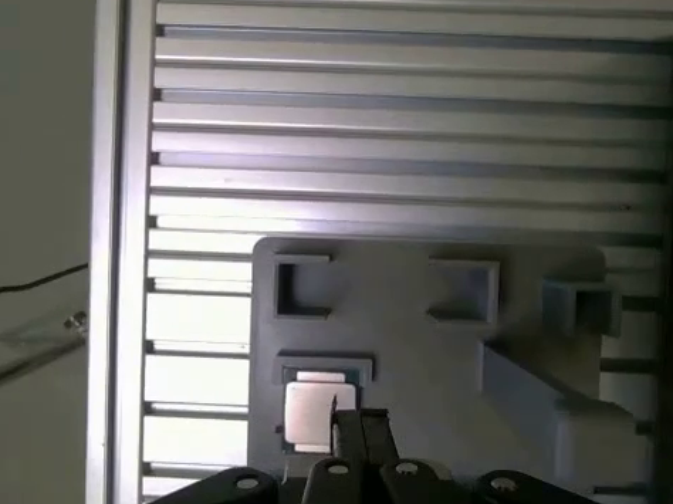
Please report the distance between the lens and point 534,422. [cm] 25.1 cm
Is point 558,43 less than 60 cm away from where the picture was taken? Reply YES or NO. YES
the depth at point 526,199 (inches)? 14.0 in
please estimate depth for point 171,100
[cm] 35.2 cm
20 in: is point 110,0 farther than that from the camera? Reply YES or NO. NO
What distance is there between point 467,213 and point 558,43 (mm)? 119 mm
